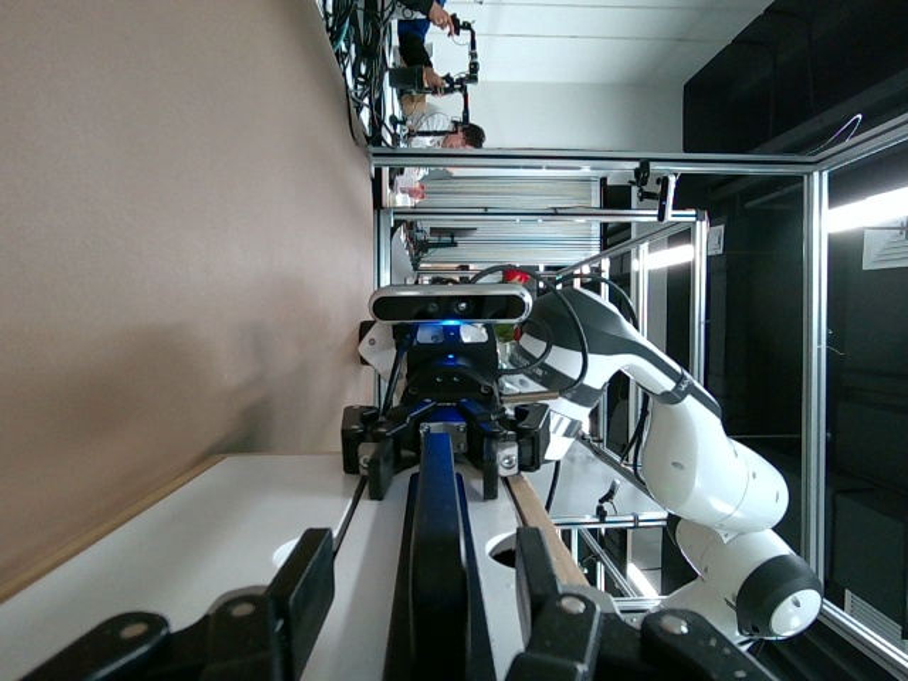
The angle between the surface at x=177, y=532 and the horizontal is 87°.
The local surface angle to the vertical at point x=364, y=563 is 0°.
